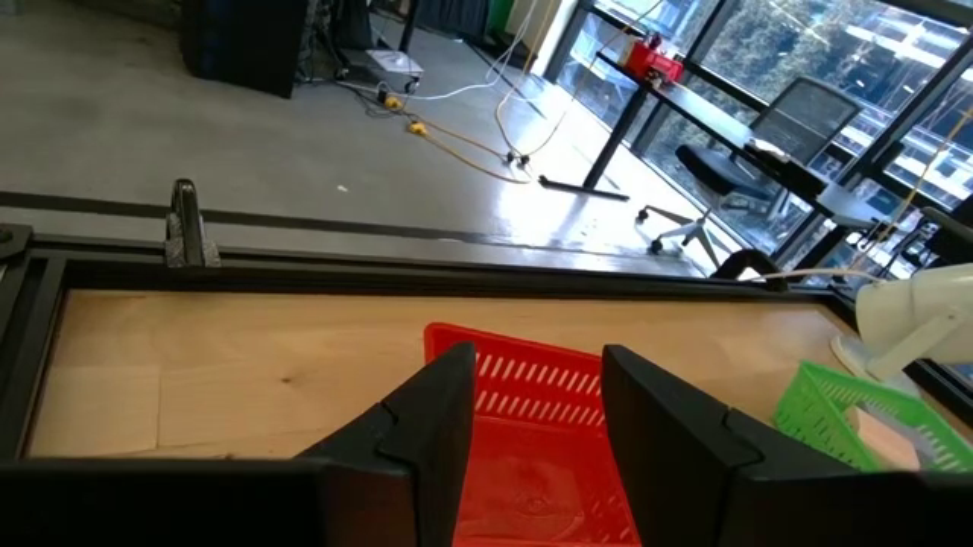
- Should the TCP slide left or right to align with the green basket at <826, 389>?
- right
- How far forward along the gripper's pointing direction does the red basket at <541, 485> sit relative to the gripper's fingertips, in millimetres? A rough figure will do.
- 123 mm
- Is the red basket at <541, 485> rightward of where the gripper currently is? True or false?
- true
- From the fingertips, how far forward (along the gripper axis) is the green basket at <826, 389>, in millimetres? A rough figure will do.
- 258 mm
